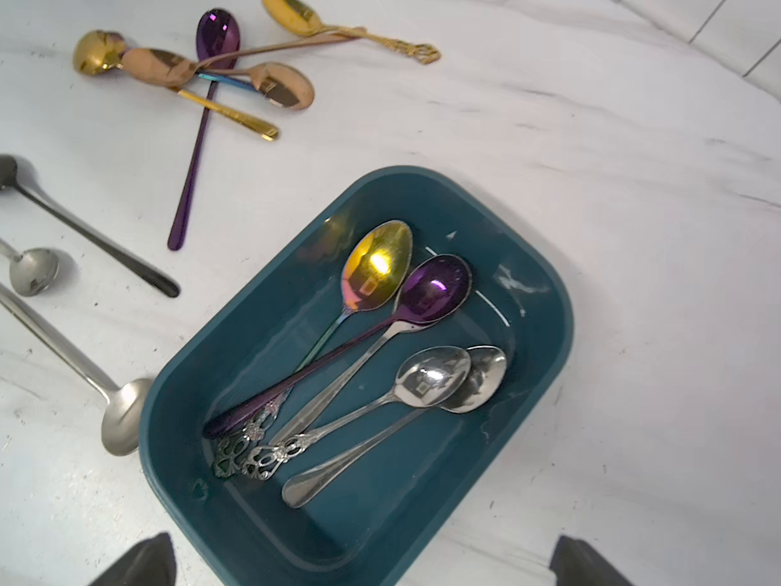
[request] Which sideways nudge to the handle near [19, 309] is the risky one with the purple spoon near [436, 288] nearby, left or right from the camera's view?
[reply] Right
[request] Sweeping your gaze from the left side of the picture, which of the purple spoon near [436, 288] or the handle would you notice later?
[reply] The purple spoon
